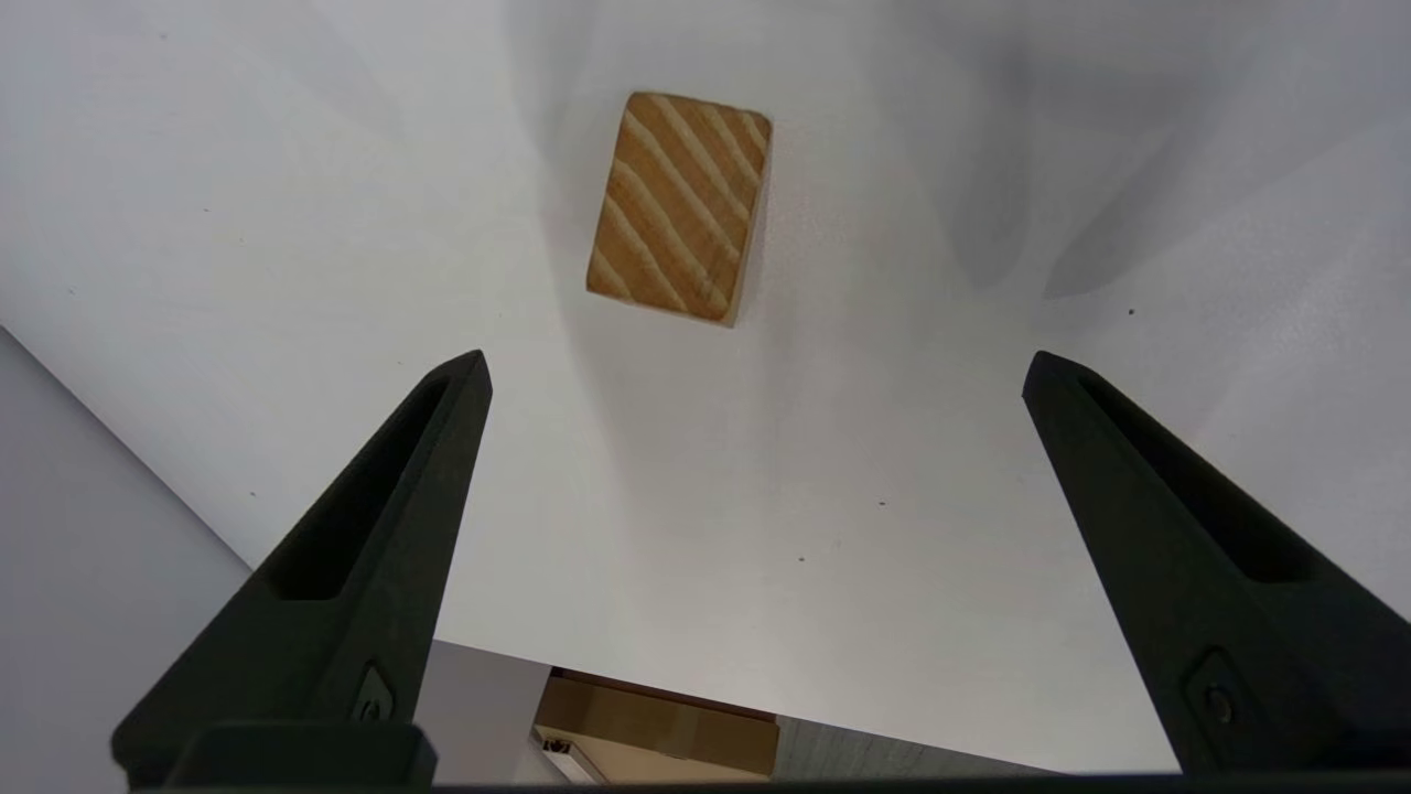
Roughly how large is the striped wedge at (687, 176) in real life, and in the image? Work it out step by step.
Real size ~ 3.5 cm
Opposite edges: (658, 308), (704, 102)
Size in pixels = sqrt((704 - 658)**2 + (308 - 102)**2) = 211 px
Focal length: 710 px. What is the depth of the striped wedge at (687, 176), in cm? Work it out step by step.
Distance from the camera = focal length * real size / size in pixels = 710 * 3.5 / 211 = 11.8 cm
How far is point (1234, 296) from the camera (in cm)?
12.5
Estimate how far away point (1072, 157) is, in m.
0.114
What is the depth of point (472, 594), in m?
0.302
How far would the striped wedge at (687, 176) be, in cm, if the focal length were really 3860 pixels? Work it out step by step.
Distance from the camera = focal length * real size / size in pixels = 3860 * 3.5 / 211 = 64.0 cm
